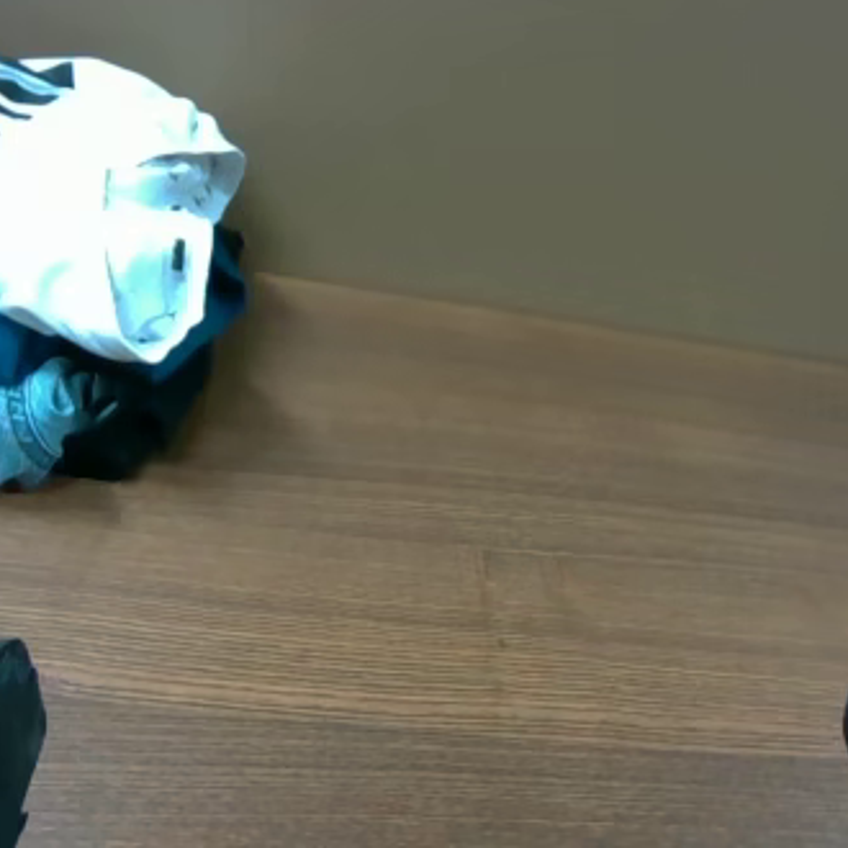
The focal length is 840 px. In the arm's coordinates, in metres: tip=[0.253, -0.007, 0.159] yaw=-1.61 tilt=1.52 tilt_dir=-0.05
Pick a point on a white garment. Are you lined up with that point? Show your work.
White garment: at (24, 181)
Going straight down, the gripper lands: below the image
Error right in the image: about -0.177 m
Error up in the image: about 0.289 m
Image right, in the arm's axes = (cos(yaw), sin(yaw)) = (cos(-1.61), sin(-1.61)) = (-0.039, -0.999)
Image up, in the arm's axes = (-sin(yaw), cos(yaw)) = (0.999, -0.039)
Move = error right * image right + error up * image up = -0.177 * (-0.039, -0.999) + 0.289 * (0.999, -0.039) = (0.296, 0.166) m
Target = tip + move = (0.253, -0.007) + (0.296, 0.166) = (0.549, 0.159) m
Length of the move = sqrt(0.296^2 + 0.166^2) = 0.339 m
Lined up (within 0.02 m)? 0.339 >= 0.02, so no
